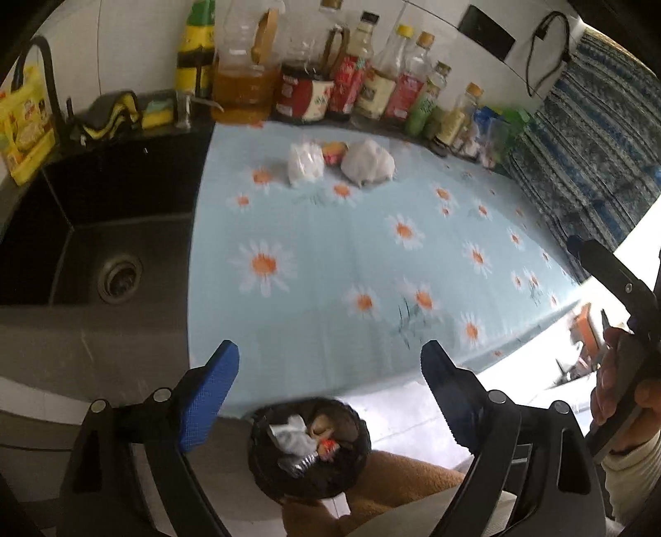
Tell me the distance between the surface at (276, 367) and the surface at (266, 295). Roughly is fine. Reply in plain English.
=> Straight-line distance, the surface at (276, 367) to the surface at (266, 295): 7 cm.
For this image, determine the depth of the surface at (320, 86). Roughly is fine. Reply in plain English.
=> The surface at (320, 86) is at a depth of 34 cm.
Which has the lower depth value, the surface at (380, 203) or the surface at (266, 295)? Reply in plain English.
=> Of the surface at (380, 203) and the surface at (266, 295), nearest the camera position is the surface at (266, 295).
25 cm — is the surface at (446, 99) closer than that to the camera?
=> nope
